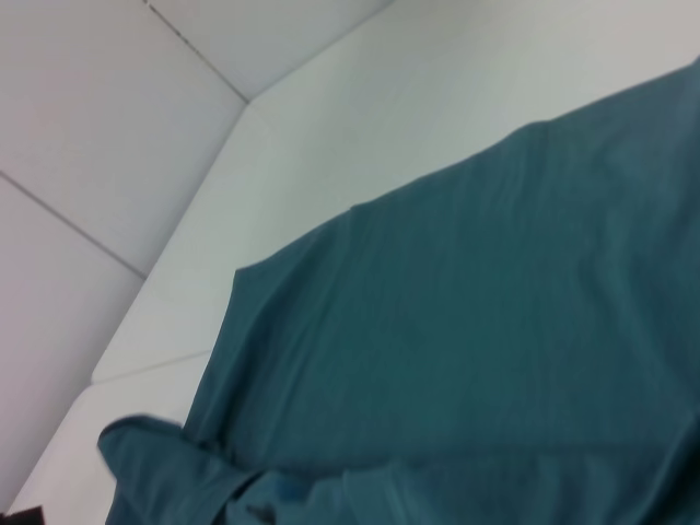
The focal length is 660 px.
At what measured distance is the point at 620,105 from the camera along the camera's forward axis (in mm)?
460

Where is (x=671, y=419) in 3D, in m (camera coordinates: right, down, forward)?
(0.138, 0.068, 0.294)

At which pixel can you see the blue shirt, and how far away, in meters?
[458, 327], 0.429 meters

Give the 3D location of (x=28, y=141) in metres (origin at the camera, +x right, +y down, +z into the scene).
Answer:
(-0.438, -0.166, 0.897)

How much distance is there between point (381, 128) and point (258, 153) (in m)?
0.302

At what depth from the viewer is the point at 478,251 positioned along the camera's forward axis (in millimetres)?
466

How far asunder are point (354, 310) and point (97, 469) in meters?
0.347

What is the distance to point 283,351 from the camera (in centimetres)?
55.9

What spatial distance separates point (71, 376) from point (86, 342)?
4.9 centimetres

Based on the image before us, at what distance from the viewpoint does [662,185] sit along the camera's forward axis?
0.386 m

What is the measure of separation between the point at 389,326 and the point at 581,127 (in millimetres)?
197

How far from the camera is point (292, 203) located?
0.766m

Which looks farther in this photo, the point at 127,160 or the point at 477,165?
the point at 127,160

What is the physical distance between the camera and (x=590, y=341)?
1.153ft

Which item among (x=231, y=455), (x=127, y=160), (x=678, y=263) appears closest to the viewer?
(x=678, y=263)

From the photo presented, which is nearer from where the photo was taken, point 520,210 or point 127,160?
point 520,210

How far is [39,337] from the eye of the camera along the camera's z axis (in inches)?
34.71

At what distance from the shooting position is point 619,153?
42.8 cm
